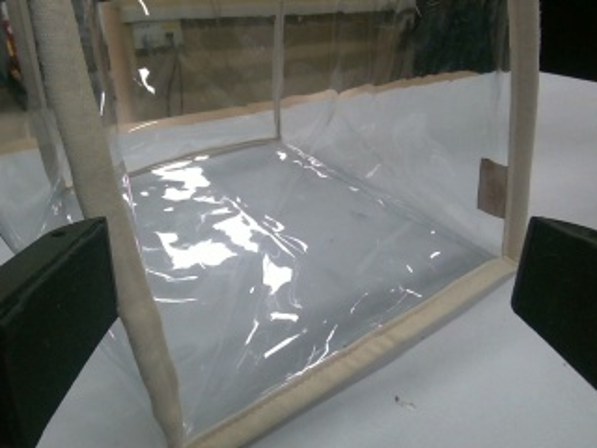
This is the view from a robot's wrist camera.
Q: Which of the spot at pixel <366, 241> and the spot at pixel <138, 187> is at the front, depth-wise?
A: The spot at pixel <366, 241>.
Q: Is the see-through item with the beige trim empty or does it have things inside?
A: It looks empty
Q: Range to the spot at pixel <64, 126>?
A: 8.5 cm.
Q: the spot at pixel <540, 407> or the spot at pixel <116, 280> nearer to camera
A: The spot at pixel <116, 280>.
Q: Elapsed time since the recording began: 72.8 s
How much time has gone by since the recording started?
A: 72.8 s
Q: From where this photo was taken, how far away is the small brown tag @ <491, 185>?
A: 23.1 cm.
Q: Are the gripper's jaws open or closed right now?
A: Open
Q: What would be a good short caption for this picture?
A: Clear bag with beige trim between gripper fingers
